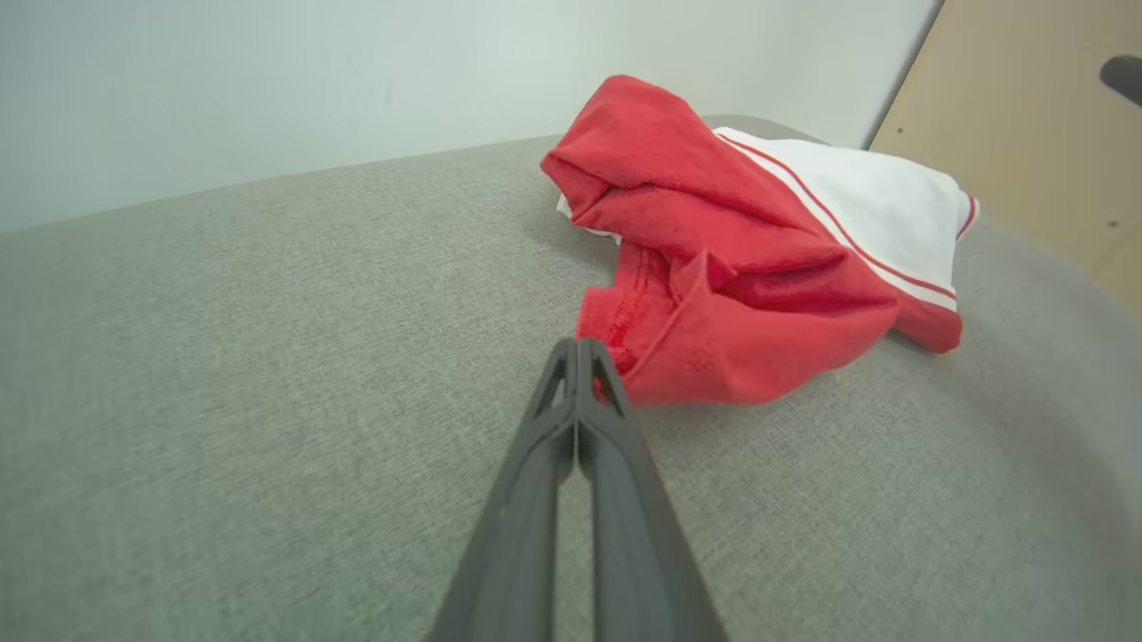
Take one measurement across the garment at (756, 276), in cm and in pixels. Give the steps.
Physical span ≈ 20.3 cm
Opposite edges: (572, 221), (958, 337)
Apparent span = sqrt((958 - 572)^2 + (337 - 221)^2) = 403 px
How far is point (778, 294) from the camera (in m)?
0.17
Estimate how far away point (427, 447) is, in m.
0.14
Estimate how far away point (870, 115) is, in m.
1.10
